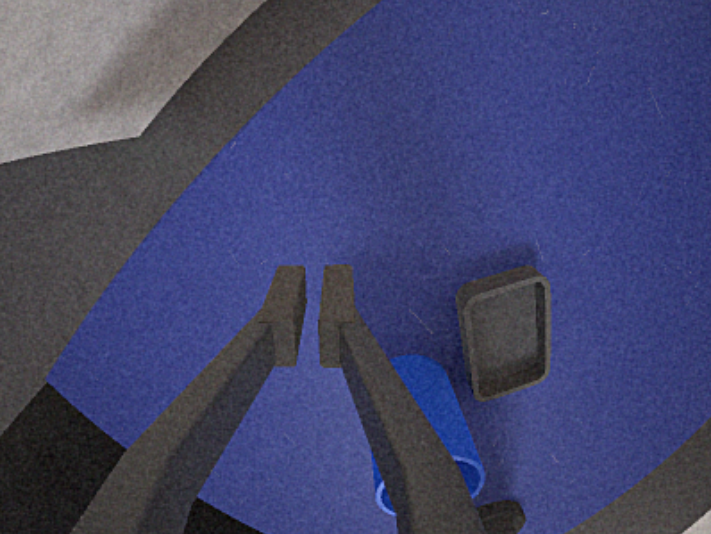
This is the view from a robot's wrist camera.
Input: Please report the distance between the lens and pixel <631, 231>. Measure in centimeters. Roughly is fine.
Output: It's about 25 cm away.
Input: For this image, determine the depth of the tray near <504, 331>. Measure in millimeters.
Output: Estimated at 275 mm.
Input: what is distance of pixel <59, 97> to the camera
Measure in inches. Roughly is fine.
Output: Somewhere near 16 in.
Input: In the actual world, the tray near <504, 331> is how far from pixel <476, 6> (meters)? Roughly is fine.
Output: approx 0.23 m
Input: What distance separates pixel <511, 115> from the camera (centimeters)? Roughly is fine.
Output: Estimated at 22 cm.
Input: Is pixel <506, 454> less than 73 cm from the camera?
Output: Yes.
